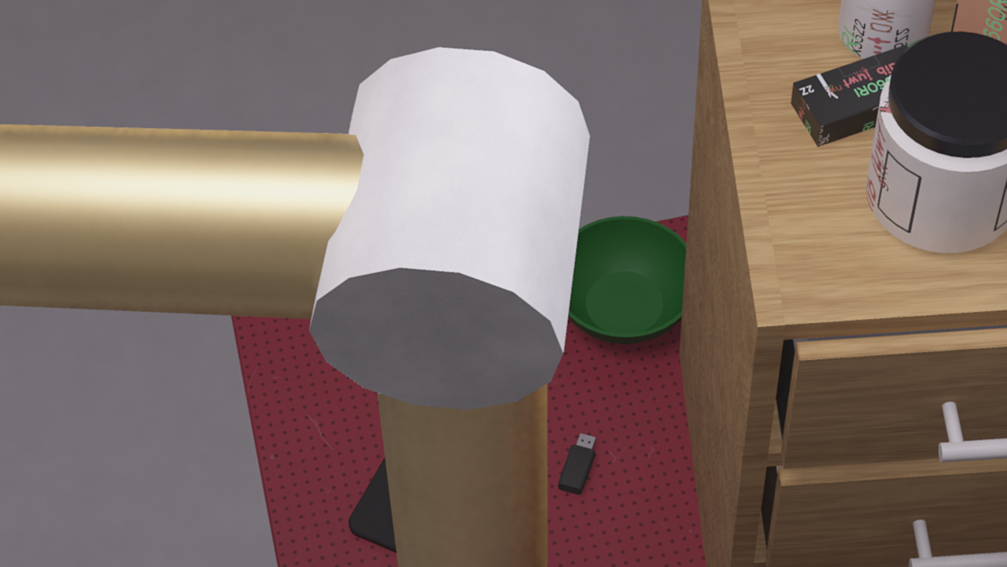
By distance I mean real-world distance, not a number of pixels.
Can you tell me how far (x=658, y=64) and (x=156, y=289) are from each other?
6.124 feet

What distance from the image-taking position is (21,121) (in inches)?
106.43

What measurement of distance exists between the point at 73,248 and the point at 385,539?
0.74 metres

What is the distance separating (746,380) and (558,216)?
0.41m

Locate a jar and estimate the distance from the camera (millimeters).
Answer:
(942, 144), 1151 millimeters

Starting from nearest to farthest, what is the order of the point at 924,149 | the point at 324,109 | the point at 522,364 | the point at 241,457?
the point at 522,364 → the point at 924,149 → the point at 241,457 → the point at 324,109

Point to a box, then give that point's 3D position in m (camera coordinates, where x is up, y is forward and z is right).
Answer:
(843, 97), at (0.105, 1.265, 0.193)

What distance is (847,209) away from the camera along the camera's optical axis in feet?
4.09

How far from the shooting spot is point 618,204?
260.5cm

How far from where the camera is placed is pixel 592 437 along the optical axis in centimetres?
165.2

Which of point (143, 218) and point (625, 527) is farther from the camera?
point (625, 527)

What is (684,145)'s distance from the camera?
265.2cm

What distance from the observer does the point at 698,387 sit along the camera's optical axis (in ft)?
5.14

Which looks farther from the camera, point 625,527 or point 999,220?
point 625,527

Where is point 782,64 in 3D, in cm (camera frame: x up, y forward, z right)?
(12.8, 130.7, 16.3)

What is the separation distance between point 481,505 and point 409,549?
75 mm

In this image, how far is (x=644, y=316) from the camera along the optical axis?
5.632 ft

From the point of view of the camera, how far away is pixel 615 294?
1.73 m

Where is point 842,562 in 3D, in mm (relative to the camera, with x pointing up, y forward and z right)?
(-176, 1409, 214)
